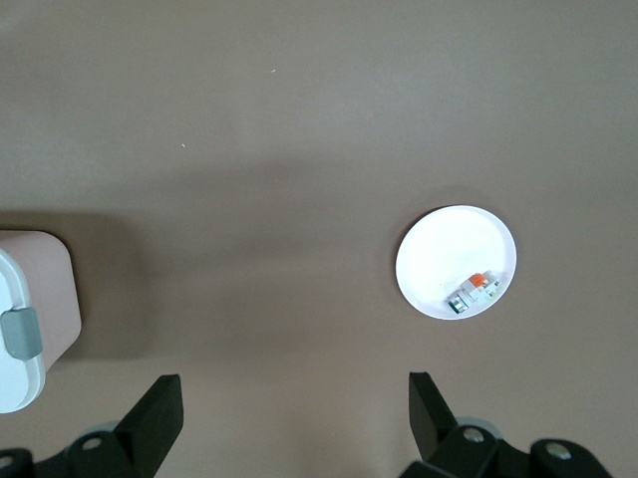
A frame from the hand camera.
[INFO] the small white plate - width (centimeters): 18.8
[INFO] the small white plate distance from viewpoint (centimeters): 59.7
